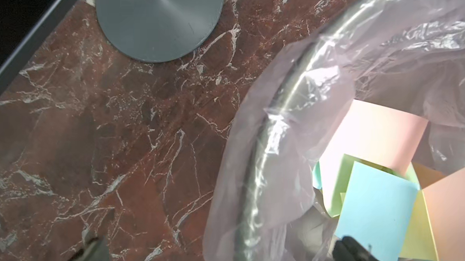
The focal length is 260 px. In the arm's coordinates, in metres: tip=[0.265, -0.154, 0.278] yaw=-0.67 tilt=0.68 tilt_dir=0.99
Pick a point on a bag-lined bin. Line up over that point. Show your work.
Bag-lined bin: pixel (252, 190)
Spot straight below the gripper: (220, 246)
Error right in the picture ≈ 0.011 m
Error up in the picture ≈ 0.019 m
Picture right, in the arm's axes = (cos(yaw), sin(yaw)) = (cos(-0.67), sin(-0.67)) = (0.784, -0.621)
Picture up, in the arm's axes = (-sin(yaw), cos(yaw)) = (0.621, 0.784)
Move = error right × picture right + error up × picture up = 0.011 × (0.784, -0.621) + 0.019 × (0.621, 0.784) = (0.020, 0.008) m
New position = tip + move = (0.265, -0.154) + (0.020, 0.008) = (0.285, -0.146) m
Length of the move = √(0.020² + 0.008²) = 0.022 m
Lined up already (within 0.02 m)? 0.022 ≥ 0.02, so no
